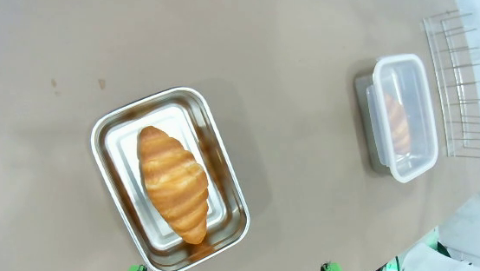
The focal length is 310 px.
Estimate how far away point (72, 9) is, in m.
0.303
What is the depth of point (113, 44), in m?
0.327
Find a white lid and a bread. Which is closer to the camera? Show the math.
White lid: pixel (398, 95), depth ≈ 47.5 cm
Bread: pixel (175, 181), depth ≈ 32.8 cm
Depths: 32.8 < 47.5
Answer: bread
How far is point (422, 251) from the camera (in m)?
0.725
